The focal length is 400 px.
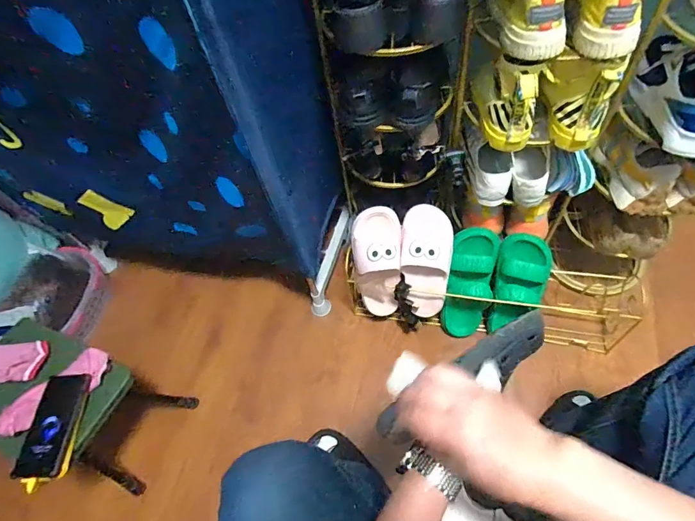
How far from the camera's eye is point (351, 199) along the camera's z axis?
3.364ft

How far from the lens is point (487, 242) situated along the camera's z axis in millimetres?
842

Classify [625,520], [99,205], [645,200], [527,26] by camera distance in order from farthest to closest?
1. [99,205]
2. [645,200]
3. [527,26]
4. [625,520]

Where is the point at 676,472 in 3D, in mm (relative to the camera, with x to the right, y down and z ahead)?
(373, 241, 422)

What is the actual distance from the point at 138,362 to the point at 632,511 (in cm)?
97.1

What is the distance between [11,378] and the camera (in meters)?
0.760

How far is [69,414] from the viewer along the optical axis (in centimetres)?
69.1

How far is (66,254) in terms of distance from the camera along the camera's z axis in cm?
107.1

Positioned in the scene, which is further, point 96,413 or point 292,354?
point 292,354

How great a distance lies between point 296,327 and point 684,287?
3.318 feet

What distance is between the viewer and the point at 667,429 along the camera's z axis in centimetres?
44.3

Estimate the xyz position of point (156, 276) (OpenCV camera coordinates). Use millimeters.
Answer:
(-520, 43, 1136)

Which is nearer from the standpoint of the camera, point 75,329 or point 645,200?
point 645,200

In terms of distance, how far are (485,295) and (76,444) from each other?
78.6 cm

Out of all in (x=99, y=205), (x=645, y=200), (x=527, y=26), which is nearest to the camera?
(x=527, y=26)

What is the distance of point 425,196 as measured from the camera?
3.146 ft

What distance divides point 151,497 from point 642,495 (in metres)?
0.888

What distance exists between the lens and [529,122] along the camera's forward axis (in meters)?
0.610

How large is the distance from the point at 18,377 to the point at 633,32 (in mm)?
1121

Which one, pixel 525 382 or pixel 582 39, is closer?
pixel 582 39

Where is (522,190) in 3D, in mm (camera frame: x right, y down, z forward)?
(330, -131, 722)

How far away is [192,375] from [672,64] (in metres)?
1.105

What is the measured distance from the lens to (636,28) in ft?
1.624
